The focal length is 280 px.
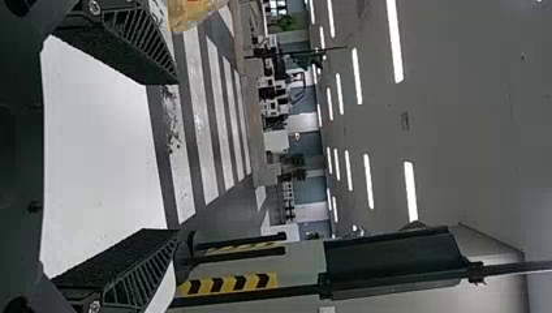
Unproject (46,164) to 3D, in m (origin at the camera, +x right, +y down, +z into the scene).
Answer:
(-0.315, 0.013, 0.377)

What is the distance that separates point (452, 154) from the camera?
2.93 m

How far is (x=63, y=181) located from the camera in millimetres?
388

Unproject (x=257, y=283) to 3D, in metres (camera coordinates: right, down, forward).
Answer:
(-0.187, 1.027, 2.258)

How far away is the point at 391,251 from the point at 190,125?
2.29m

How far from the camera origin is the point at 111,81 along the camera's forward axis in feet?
1.71

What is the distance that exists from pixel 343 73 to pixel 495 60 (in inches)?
233.48

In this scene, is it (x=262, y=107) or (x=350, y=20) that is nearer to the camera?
(x=350, y=20)

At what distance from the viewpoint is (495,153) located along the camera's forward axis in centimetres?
231.0

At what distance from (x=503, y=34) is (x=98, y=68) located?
8.722 ft

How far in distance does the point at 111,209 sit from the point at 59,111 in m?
0.18

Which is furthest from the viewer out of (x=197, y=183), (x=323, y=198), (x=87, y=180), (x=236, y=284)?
(x=323, y=198)

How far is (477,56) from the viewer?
2.40 m

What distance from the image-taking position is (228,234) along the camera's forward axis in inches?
156.28

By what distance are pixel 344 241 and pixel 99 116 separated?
1423 mm

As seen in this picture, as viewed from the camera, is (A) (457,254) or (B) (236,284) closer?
(A) (457,254)

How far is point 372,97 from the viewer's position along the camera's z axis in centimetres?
546.2

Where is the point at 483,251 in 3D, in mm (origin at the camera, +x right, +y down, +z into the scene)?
(1618, 762, 2232)

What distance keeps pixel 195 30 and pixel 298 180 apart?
10716 millimetres

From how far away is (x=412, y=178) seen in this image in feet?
13.12

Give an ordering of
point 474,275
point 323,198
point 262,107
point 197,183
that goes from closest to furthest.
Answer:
point 474,275, point 197,183, point 262,107, point 323,198

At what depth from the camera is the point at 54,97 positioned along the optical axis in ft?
1.28
